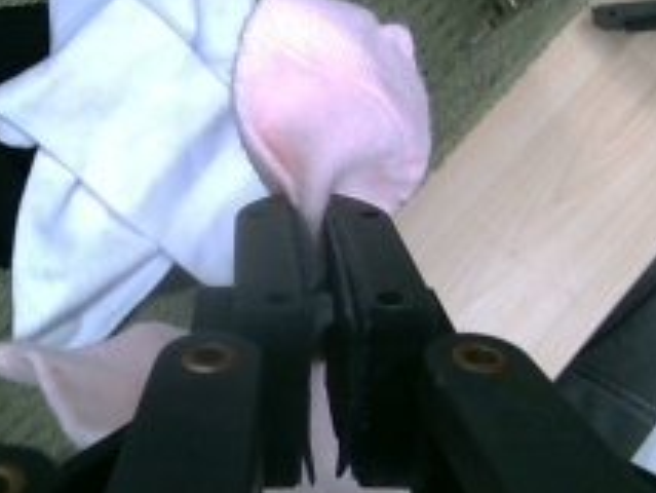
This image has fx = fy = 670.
**Give the 3D distance separating point x=81, y=217 and point x=534, y=207. Roughly is fine.**
approx. 25 centimetres

**What is the true 3D distance from point x=586, y=78 to point x=380, y=389? Roughly is fine.**
approx. 38 centimetres

**From the viewpoint of this shot, is point x=189, y=171 under 76 centimetres away? (yes/no)**
yes

**distance camera point x=534, y=207
Roughly is fine.**
approx. 40 centimetres

**Please report the distance between the lens and point x=586, y=78. Roughly is fine.**
approx. 41 centimetres

**Less than 3 centimetres between the lens and point x=515, y=485? (yes/no)**
no

